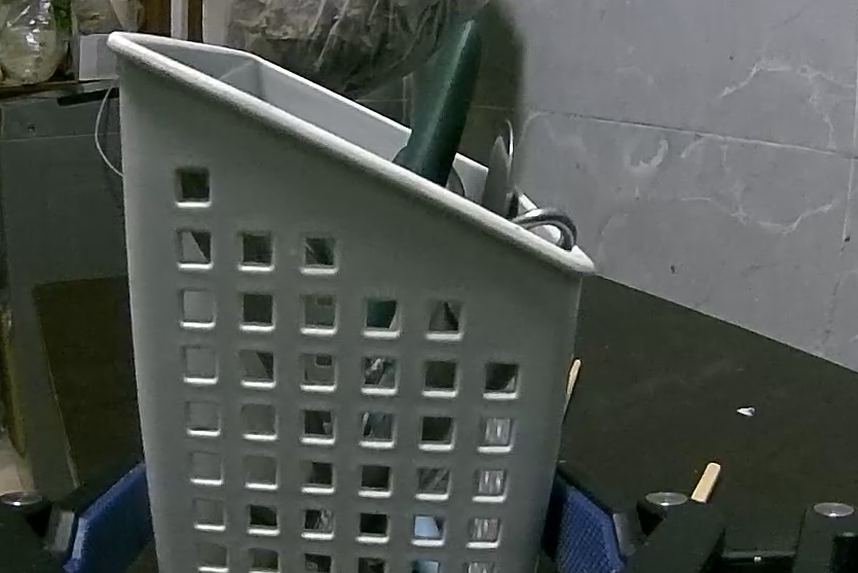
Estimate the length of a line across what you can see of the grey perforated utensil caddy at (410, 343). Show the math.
Real size ≈ 6.6 cm
Endpoints: (135, 367), (575, 330)
Apparent size = √((575 − 135)² + (367 − 330)²) = 442 px
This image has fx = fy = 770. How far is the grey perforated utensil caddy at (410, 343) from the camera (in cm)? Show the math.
Depth = focal length × real size / apparent size = 770 × 6.6 / 442 = 11.5 cm
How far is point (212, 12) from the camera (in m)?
1.765
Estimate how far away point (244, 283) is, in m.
0.109
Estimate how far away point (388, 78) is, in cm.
69.6
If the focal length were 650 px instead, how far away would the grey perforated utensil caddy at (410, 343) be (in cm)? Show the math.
Depth = focal length × real size / apparent size = 650 × 6.6 / 442 = 9.7 cm
